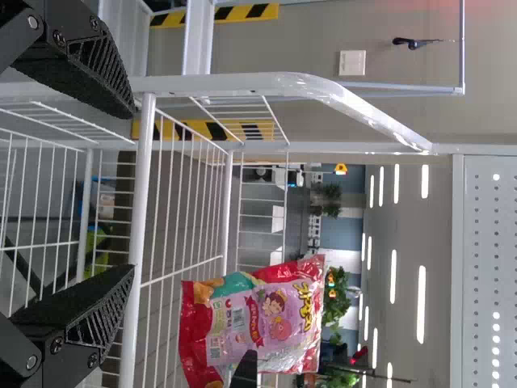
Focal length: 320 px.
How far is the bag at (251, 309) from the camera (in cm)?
41.5
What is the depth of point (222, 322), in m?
0.382
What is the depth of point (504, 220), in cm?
44.2
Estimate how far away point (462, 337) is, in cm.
44.1
